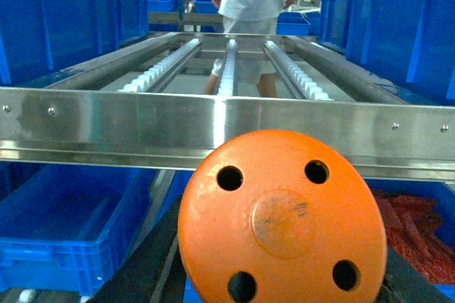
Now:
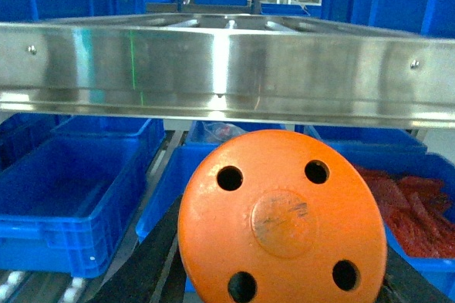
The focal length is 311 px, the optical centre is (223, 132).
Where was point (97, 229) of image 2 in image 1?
[104, 251]
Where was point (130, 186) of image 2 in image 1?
[135, 205]
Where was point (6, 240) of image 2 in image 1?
[19, 262]
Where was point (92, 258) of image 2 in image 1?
[99, 278]
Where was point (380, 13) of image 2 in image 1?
[372, 51]
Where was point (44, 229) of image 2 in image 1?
[55, 252]
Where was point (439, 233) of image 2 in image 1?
[430, 254]
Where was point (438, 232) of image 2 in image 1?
[428, 252]
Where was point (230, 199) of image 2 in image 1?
moved
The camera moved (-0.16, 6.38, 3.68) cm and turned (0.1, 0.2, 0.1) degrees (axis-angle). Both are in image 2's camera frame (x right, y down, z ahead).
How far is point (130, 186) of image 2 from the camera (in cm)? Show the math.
In image 1: (135, 205)
Lens distortion: small
Corrected for the turn = (135, 205) rotated by (-0.1, -0.2, -0.1) degrees = (134, 206)
Parallax in y = 206 - 186 = 20 px
Pixels from centre = 206 - 132 = 74 px
Depth = (focal length × move down - pixels from centre × move ahead) / parallax = (311 × 6.38 - 74 × 3.68) / 20 = (1984.18 - 272.32) / 20 = 1711.86 / 20 = 85.6 cm
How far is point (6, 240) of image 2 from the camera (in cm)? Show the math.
In image 1: (19, 262)
Lens distortion: small
Corrected for the turn = (19, 262) rotated by (-0.1, -0.2, -0.1) degrees = (18, 263)
Parallax in y = 263 - 240 = 23 px
Pixels from centre = 263 - 132 = 131 px
Depth = (focal length × move down - pixels from centre × move ahead) / parallax = (311 × 6.38 - 131 × 3.68) / 23 = (1984.18 - 482.08) / 23 = 1502.1 / 23 = 65.3 cm
